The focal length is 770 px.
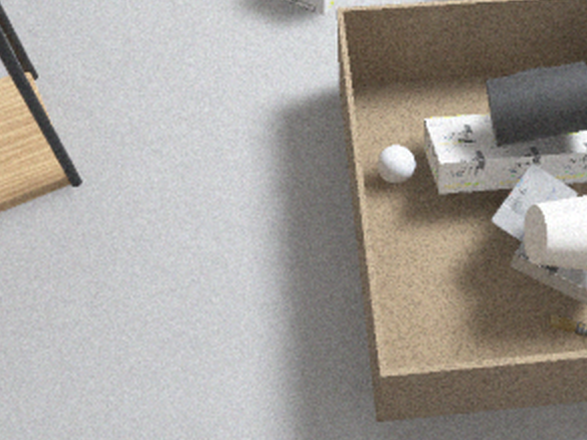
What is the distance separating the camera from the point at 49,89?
3.023ft

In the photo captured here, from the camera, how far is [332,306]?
2.473ft

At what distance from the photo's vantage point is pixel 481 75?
887 mm

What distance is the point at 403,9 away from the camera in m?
0.79

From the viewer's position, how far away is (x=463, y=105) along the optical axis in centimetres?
86.8

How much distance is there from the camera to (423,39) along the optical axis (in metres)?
0.83

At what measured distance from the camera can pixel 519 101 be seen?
711mm

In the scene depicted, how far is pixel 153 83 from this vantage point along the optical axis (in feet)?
3.01

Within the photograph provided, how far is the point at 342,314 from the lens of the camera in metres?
0.75
